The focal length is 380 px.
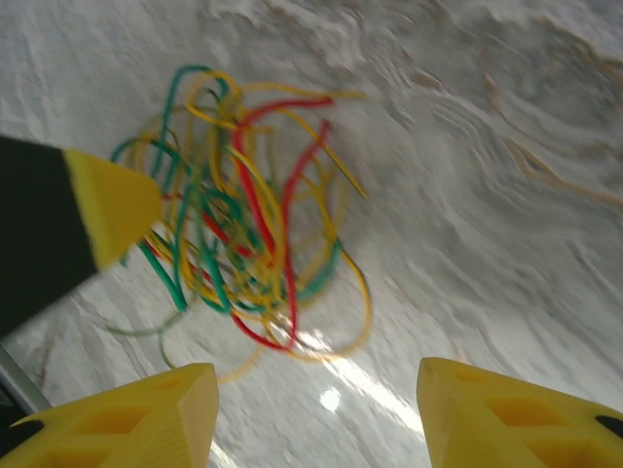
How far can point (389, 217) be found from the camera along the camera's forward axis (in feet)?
0.516

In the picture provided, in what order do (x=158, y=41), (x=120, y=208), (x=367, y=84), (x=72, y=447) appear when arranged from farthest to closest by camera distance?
(x=158, y=41), (x=367, y=84), (x=120, y=208), (x=72, y=447)

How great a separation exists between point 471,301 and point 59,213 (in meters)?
0.138

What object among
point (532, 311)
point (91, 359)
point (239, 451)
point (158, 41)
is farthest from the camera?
point (91, 359)

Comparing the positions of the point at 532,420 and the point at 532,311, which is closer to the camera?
the point at 532,420

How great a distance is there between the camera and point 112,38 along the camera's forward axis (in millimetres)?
228

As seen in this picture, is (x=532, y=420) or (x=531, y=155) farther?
(x=531, y=155)

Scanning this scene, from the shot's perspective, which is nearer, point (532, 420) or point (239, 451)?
point (532, 420)

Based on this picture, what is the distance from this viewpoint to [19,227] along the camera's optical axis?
0.302ft

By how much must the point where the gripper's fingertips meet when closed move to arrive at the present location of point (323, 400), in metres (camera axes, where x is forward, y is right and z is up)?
(0.077, 0.004, -0.039)

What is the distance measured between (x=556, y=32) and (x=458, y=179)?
2.35 inches

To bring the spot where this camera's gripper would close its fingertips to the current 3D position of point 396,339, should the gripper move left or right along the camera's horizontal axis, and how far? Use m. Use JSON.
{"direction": "right", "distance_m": 0.033}

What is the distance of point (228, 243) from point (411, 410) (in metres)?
0.109

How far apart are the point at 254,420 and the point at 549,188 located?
16.4cm

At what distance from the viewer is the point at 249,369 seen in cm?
18.7

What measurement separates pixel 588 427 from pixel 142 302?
0.695 feet

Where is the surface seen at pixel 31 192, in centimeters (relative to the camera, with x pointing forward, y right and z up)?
(9.4, -7.0, 1.0)

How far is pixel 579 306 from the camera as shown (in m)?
0.130

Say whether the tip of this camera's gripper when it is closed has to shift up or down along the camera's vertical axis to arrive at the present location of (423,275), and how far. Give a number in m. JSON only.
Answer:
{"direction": "up", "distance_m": 0.019}

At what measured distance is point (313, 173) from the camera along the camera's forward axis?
0.172 m

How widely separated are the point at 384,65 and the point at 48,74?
0.233 meters

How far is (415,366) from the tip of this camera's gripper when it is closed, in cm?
7.4

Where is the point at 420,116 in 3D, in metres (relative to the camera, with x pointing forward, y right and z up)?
(0.152, 0.043, 0.047)

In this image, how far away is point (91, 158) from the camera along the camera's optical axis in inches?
4.13

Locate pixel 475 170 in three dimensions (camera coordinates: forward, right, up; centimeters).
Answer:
(14.4, 6.2, 2.4)

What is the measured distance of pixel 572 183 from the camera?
0.130m

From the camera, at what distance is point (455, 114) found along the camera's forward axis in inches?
5.77
